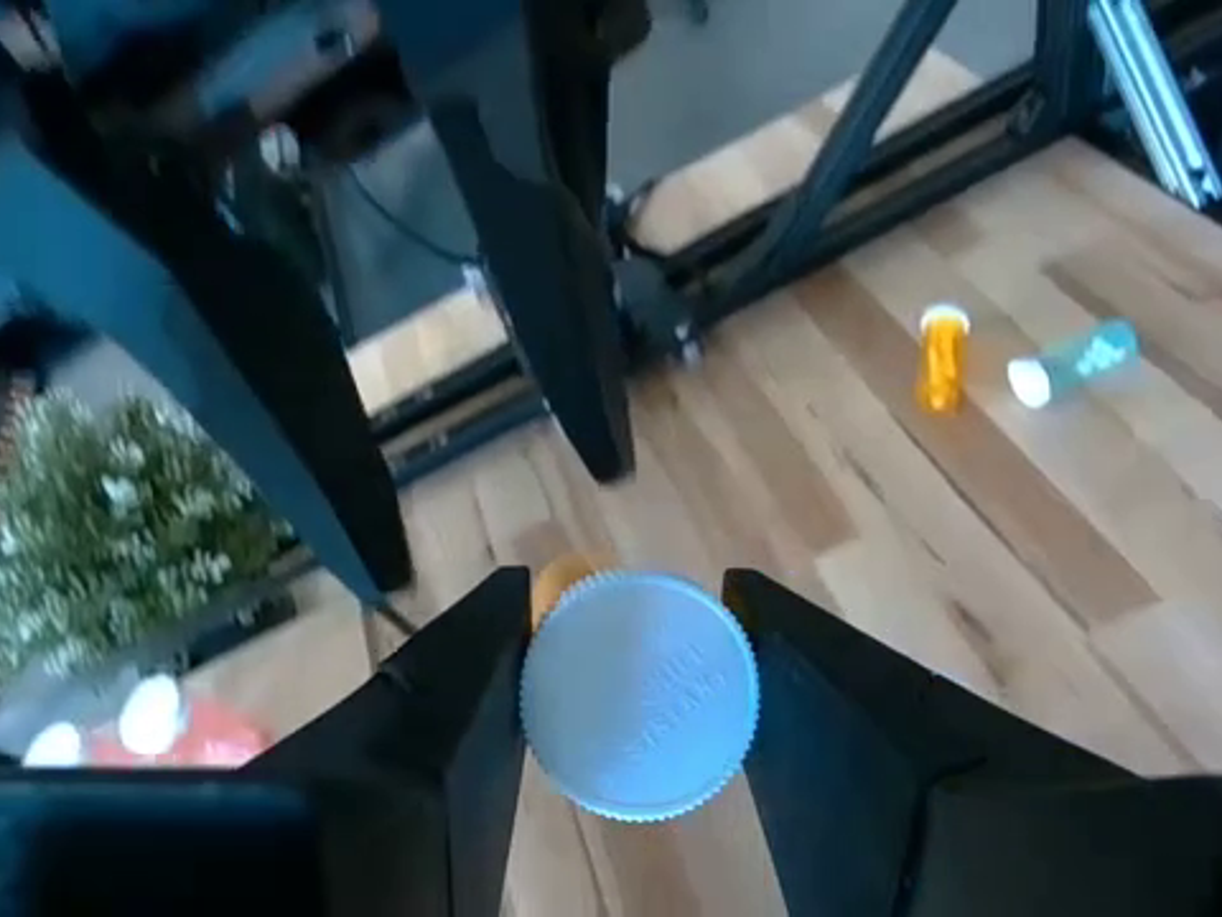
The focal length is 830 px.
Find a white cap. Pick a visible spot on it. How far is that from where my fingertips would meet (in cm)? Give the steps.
Where the fingertips would meet: at (641, 609), depth ≈ 11.0 cm
White cap: at (635, 694), depth ≈ 8.8 cm
Forward = object depth - fingertip depth = 8.8 - 11.0 = -2.2 cm
Right of the fingertips ≈ -0.3 cm
Down from the fingertips ≈ 0.5 cm
Straight-line distance = sqrt(forward^2 + right^2 + down^2) = sqrt((-2.2)^2 + (-0.3)^2 + 0.5^2) = 2.3 cm
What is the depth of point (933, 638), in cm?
42.1
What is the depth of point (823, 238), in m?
0.584
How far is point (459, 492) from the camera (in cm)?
60.3
